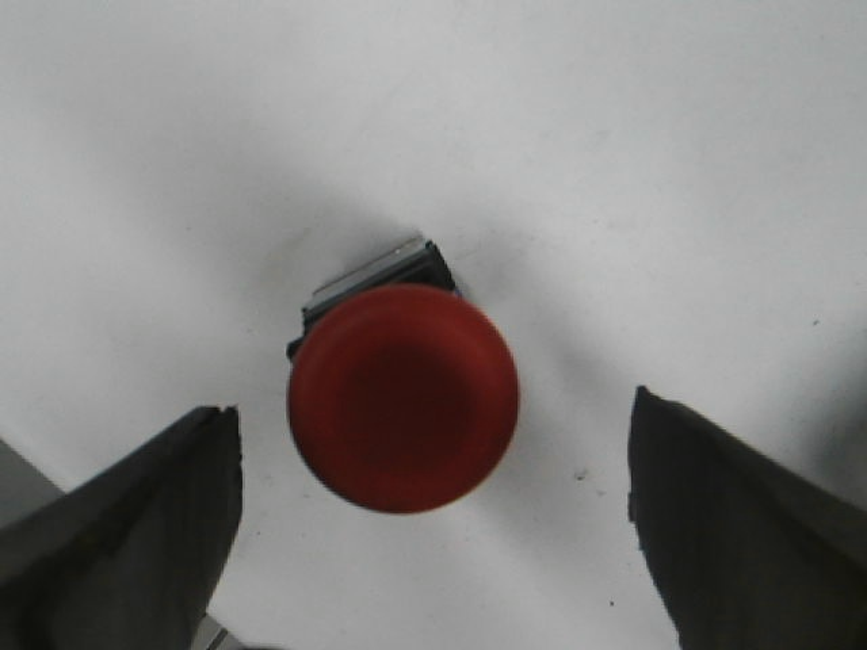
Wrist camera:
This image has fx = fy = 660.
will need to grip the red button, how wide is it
approximately 3.8 centimetres

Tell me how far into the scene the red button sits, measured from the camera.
approximately 10.8 centimetres

